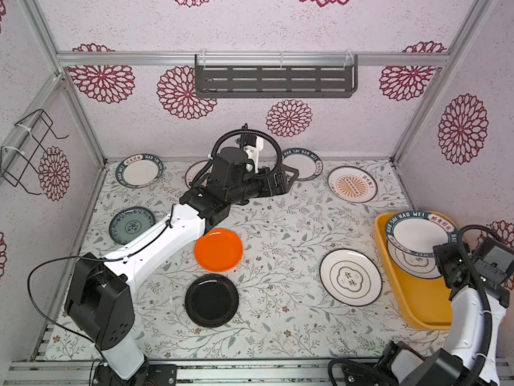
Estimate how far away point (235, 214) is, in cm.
107.9
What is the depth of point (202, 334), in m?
0.831
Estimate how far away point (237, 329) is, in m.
0.837
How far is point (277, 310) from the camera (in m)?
0.872
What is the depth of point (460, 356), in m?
0.430
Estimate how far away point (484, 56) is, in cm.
86.3
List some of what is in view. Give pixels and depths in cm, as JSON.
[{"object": "black plate", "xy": [212, 300], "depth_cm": 87.6}, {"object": "green rim plate", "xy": [134, 171], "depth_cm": 120.6}]
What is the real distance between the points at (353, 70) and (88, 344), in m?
1.068
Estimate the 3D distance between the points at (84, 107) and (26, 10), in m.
0.328
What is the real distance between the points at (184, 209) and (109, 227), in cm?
56.4
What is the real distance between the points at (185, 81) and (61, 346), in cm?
84.3
